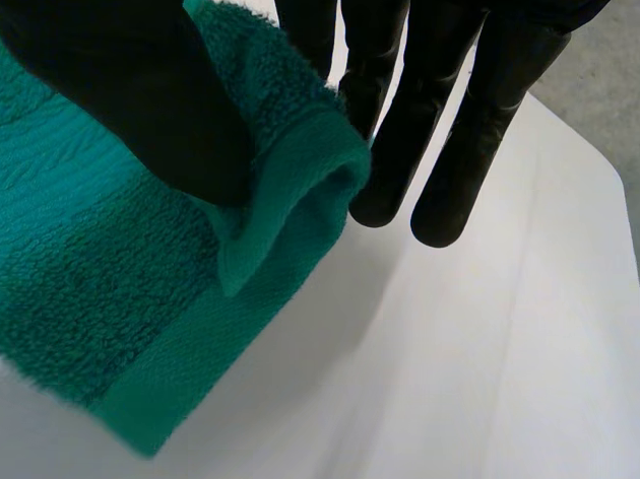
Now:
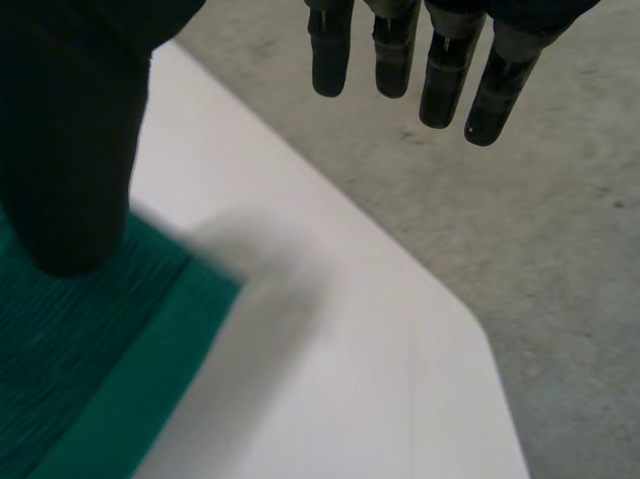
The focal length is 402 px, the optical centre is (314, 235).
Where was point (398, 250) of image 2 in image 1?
[533, 101]
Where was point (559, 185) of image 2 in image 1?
out of view
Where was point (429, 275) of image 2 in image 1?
[564, 124]
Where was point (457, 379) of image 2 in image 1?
[579, 202]
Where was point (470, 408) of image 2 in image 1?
[588, 223]
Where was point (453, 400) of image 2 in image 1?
[572, 214]
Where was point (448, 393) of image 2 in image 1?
[568, 209]
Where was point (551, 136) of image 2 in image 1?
out of view
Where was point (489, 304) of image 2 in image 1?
[630, 151]
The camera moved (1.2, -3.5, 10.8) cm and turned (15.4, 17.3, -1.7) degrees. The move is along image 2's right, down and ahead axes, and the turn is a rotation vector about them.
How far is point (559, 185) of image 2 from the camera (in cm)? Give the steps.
Match in image 1: out of view, so can't triangulate
Depth by eye ≈ 46.0 cm
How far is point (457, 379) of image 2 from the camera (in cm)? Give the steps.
Match in image 1: (579, 202)
Lens distortion: small
Corrected for the turn = (579, 202) rotated by (-15.4, -17.3, 1.7) degrees = (431, 314)
Parallax in y = 314 − 379 = -65 px
Pixels from centre = 314 − 235 = 79 px
Depth = (focal length × move down − pixels from centre × move ahead) ÷ parallax = (402 × (-3.5) − 79 × 10.8) ÷ (-65) = (-1407 − 853.2) ÷ (-65) = -2260.2 ÷ (-65) = 34.8 cm
